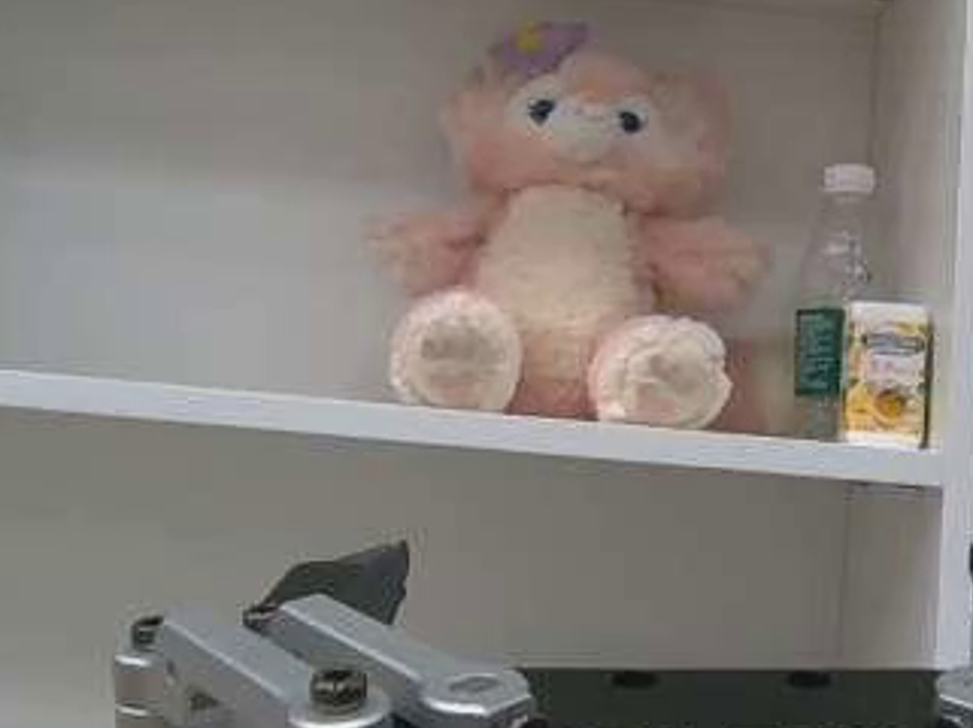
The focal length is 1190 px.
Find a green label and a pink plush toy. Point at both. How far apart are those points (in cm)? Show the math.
Green label: pixel (819, 329), depth ≈ 73.0 cm
Pink plush toy: pixel (592, 156), depth ≈ 73.9 cm
Gap in the image plane ≈ 17.7 cm
Depth gap = 73.9 - 73.0 = 0.9 cm
Total distance = √(gap in the image plane² + depth gap²) = √(17.7² + 0.9²) = 17.7 cm
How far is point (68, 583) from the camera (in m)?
0.813
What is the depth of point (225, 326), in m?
0.841
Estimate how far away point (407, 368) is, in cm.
62.3
